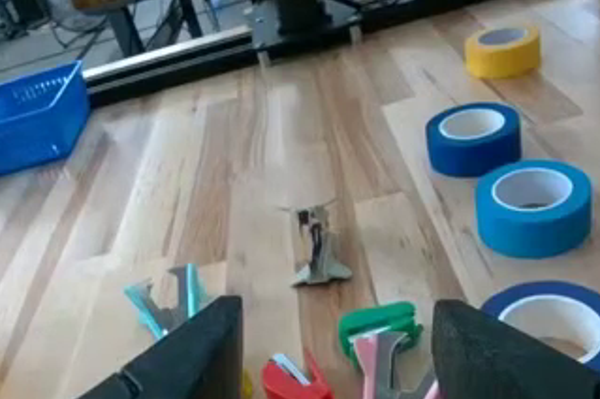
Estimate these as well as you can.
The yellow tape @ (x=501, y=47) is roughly 6.1 cm across.
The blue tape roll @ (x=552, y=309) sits 26.7 cm from the camera.
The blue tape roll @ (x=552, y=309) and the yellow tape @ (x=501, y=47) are 31.1 cm apart.
